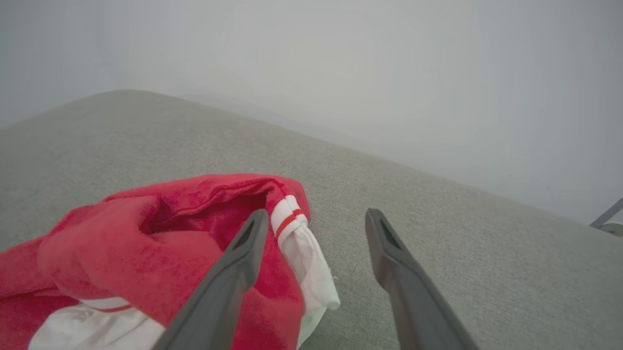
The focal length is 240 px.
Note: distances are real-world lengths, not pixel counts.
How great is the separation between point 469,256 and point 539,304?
0.209 feet

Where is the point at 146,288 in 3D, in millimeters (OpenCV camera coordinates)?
(-77, 53, 112)

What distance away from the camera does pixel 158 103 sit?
465 mm

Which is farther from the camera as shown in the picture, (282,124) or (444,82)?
(282,124)

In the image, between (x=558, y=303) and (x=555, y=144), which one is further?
(x=555, y=144)

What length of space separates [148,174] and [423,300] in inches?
12.62

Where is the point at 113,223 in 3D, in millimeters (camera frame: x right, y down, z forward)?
(-107, 26, 130)

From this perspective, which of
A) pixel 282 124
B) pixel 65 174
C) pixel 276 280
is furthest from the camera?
pixel 282 124

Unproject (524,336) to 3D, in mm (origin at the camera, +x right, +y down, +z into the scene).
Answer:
(167, 126, 181)

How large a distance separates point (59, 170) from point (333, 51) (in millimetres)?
430

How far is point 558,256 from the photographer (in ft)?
0.83

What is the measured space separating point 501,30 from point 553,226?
0.27m

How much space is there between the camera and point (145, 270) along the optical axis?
114 mm

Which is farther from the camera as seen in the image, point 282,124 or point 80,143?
point 282,124

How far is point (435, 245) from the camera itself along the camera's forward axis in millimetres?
244

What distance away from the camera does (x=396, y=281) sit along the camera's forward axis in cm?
7.3

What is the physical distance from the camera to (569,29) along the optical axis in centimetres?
29.4

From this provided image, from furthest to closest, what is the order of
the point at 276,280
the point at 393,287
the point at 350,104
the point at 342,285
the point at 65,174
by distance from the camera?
the point at 350,104
the point at 65,174
the point at 342,285
the point at 276,280
the point at 393,287

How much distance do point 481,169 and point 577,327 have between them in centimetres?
29.5

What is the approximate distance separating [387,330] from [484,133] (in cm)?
37.4

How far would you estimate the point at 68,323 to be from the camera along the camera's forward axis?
0.13 m

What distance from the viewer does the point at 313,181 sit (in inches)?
12.02

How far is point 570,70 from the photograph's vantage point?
31.6 centimetres
